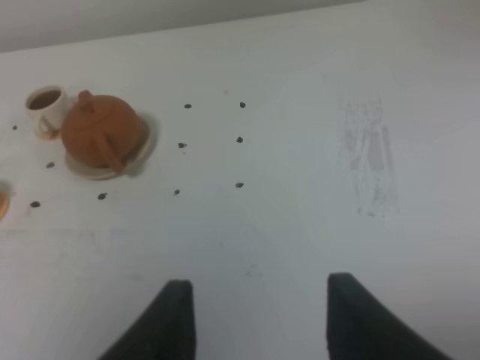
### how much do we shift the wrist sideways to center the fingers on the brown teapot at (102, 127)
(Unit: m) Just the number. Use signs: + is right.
-0.142

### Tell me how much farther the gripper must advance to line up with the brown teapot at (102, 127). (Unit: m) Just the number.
0.387

